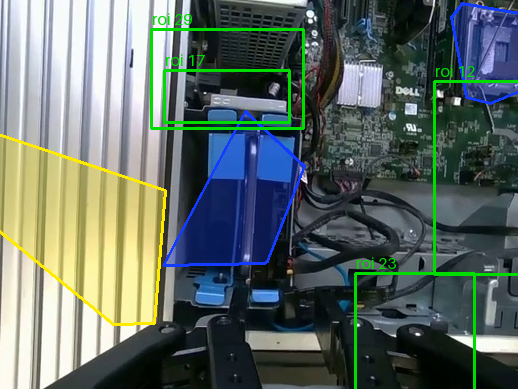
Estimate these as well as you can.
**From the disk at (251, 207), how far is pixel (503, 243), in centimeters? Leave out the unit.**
22.0

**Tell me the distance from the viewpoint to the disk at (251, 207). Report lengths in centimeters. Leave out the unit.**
19.8

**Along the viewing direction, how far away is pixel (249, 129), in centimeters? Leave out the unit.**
19.9

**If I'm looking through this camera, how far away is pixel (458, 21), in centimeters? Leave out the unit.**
33.4

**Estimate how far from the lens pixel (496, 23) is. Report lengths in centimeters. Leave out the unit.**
35.0

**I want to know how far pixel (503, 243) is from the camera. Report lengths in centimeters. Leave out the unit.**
27.0

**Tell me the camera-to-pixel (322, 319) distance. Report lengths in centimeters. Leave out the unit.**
13.5

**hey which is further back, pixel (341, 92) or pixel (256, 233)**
pixel (341, 92)

